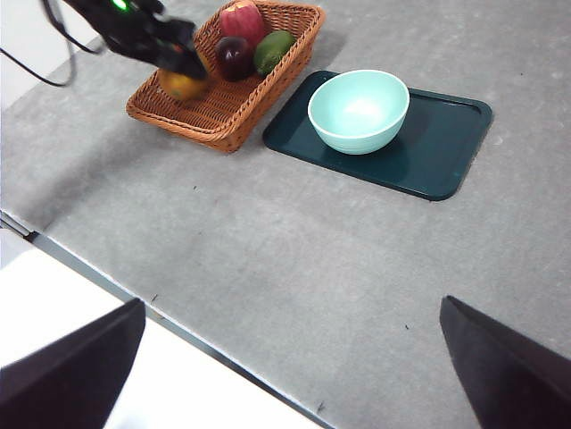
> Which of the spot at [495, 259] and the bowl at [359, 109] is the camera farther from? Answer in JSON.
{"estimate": "bowl at [359, 109]"}
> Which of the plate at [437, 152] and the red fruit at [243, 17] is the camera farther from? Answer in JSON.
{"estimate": "red fruit"}
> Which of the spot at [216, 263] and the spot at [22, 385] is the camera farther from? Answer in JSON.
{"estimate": "spot at [216, 263]"}
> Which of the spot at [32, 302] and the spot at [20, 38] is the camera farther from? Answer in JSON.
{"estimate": "spot at [20, 38]"}
